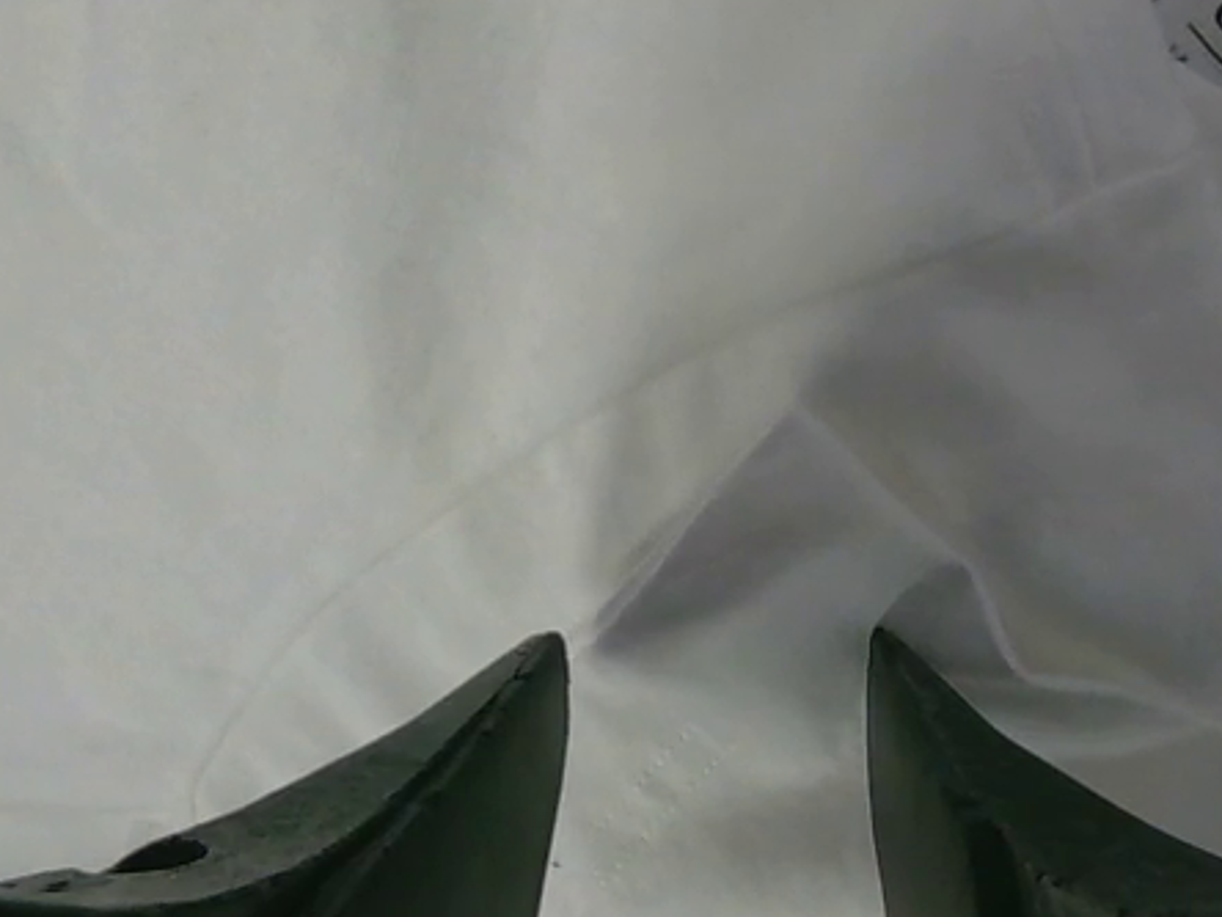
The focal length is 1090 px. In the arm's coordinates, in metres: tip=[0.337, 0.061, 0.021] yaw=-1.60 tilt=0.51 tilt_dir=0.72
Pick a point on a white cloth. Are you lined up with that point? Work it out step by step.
White cloth: pixel (383, 276)
Spot straight below the gripper: (745, 620)
Gap right in the picture ≈ -0.062 m
Gap up in the picture ≈ 0.042 m
Picture right, in the arm's axes = (cos(yaw), sin(yaw)) = (cos(-1.60), sin(-1.60)) = (-0.029, -1.000)
Picture up, in the arm's axes = (-sin(yaw), cos(yaw)) = (1.000, -0.029)
Move = gap right · picture right + gap up · picture up = -0.062 · (-0.029, -1.000) + 0.042 · (1.000, -0.029) = (0.044, 0.061) m
Target = tip + move = (0.337, 0.061) + (0.044, 0.061) = (0.381, 0.122) m
Distance to move = √(0.044² + 0.061²) = 0.075 m
Lined up (within 0.02 m)? 0.075 ≥ 0.02, so no
